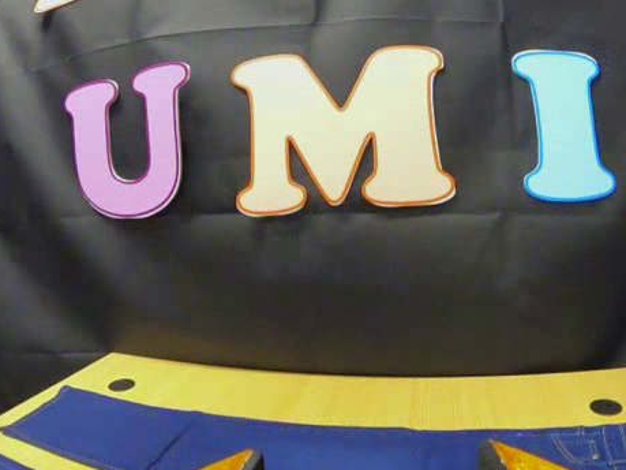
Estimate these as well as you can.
> Tell me the distance from the viewpoint to the table at [366, 395]. No need to be exact.
Around 676 millimetres.
> What depth would a depth sensor at the camera report for the point at [520, 157]? No need to be exact.
Around 681 millimetres.
> How far away from the viewer does the point at [152, 297] sit? No need to be exact.
Around 786 millimetres.
